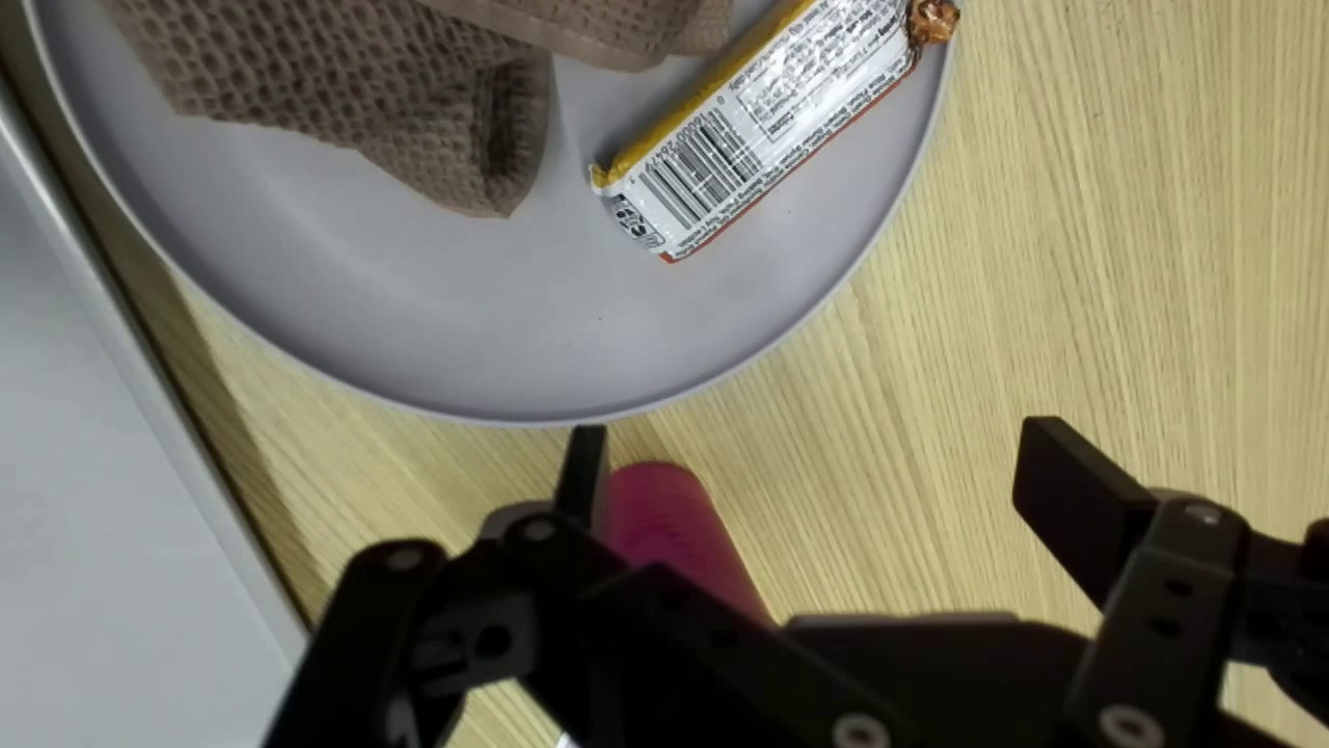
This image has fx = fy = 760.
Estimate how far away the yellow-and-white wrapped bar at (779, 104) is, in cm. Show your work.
Actual size ≈ 4.0 cm
Opposite edges: (733, 49), (817, 151)
Size in the image = sqrt((817 - 733)^2 + (151 - 49)^2) = 132 px
Depth = focal length * actual size / size in the image = 760 * 4.0 / 132 = 23.0 cm
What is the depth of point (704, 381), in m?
0.29
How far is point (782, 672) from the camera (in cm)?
7.6
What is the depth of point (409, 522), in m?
0.32
